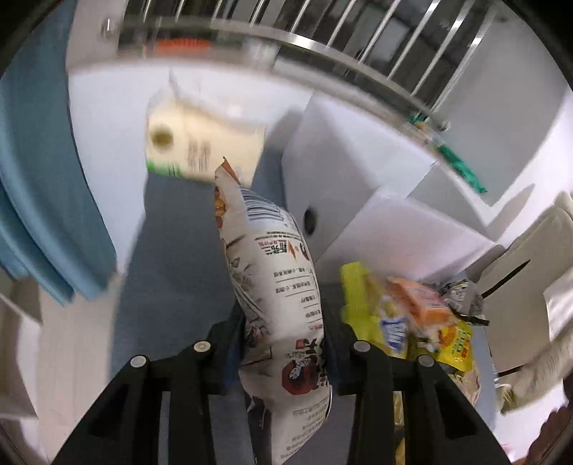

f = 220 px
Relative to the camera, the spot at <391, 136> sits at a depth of 11 inches.
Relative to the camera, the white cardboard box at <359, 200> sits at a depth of 5 inches.
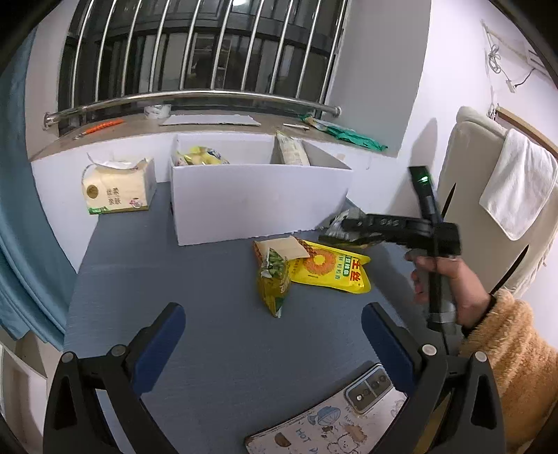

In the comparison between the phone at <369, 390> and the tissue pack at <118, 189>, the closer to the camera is the phone.
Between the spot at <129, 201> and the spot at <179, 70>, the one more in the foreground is the spot at <129, 201>.
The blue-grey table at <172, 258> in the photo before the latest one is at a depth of 7 inches.
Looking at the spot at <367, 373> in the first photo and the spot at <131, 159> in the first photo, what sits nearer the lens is the spot at <367, 373> in the first photo.
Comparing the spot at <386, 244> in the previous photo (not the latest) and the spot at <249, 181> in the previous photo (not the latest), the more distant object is the spot at <249, 181> in the previous photo (not the latest).
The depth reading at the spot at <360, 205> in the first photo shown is 5 inches.
